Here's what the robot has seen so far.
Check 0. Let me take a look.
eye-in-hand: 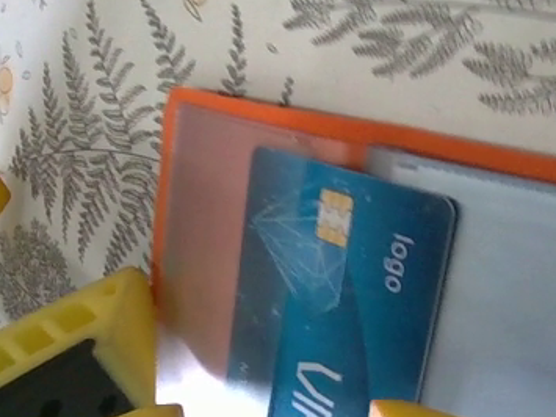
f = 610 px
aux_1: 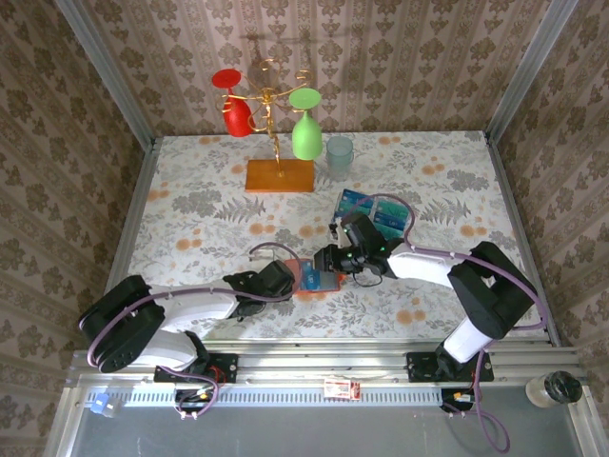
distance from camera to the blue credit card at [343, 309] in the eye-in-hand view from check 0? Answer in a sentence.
The camera is 13.4 cm from the blue credit card at [343, 309] in the eye-in-hand view from check 0.
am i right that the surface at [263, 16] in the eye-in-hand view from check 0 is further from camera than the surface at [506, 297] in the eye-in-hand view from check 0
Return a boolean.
true
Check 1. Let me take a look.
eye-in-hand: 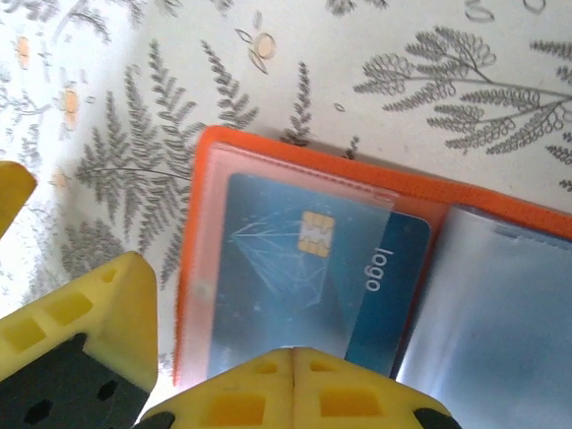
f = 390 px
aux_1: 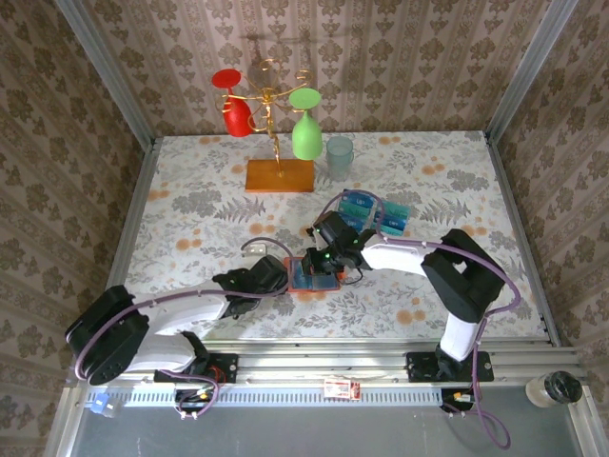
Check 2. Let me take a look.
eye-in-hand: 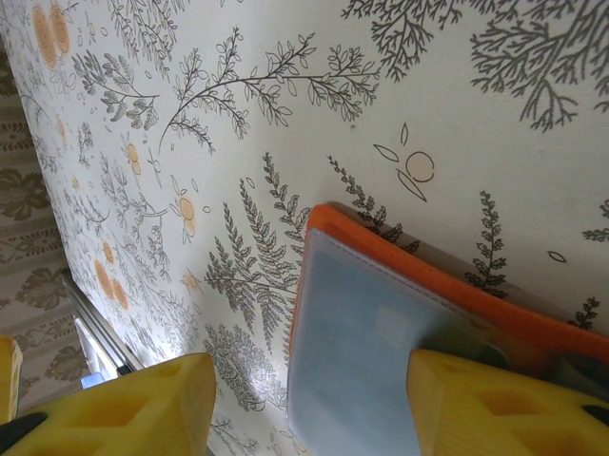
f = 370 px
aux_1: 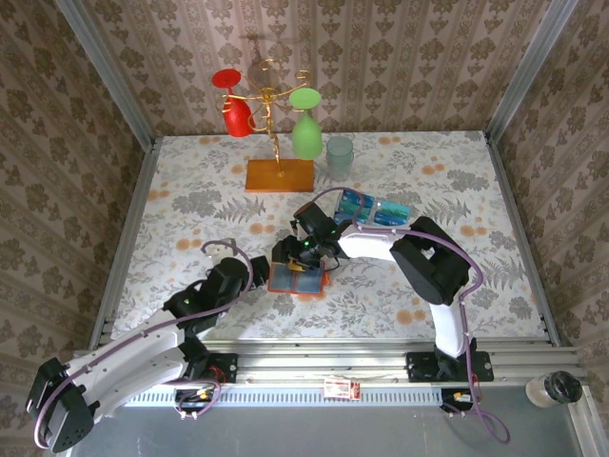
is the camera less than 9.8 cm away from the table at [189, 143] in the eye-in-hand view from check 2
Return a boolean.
false
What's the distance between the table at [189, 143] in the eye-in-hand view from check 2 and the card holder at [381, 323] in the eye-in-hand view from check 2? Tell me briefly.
Close to 11.2 cm.
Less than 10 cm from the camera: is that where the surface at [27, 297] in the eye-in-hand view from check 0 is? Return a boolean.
false
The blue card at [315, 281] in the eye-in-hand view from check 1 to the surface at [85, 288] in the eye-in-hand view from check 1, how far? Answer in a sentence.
I get 6.6 cm.
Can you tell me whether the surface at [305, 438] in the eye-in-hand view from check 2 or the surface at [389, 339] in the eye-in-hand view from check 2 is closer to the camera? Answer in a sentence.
The surface at [389, 339] in the eye-in-hand view from check 2 is closest.
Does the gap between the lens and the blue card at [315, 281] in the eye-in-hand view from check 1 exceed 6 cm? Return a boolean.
true
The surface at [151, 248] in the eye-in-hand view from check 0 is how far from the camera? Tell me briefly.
19.6 cm, roughly.
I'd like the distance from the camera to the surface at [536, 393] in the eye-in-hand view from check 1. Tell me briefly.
Depth: 8.2 cm.
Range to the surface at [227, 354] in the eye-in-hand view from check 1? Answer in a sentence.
The surface at [227, 354] in the eye-in-hand view from check 1 sits about 12.7 cm away.
